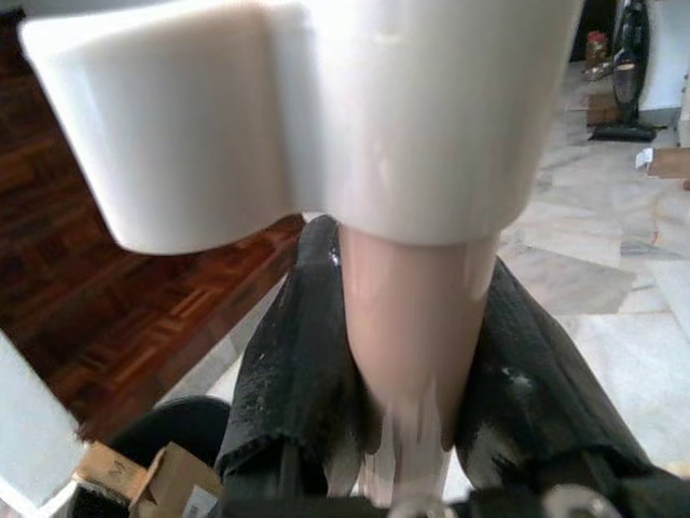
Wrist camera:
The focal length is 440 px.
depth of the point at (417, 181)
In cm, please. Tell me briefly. About 6.3 cm from the camera.
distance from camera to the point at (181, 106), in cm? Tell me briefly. 6.2 cm, roughly.
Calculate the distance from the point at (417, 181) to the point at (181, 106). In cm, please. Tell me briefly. roughly 3.5 cm
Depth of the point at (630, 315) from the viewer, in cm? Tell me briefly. Roughly 107.6 cm from the viewpoint.
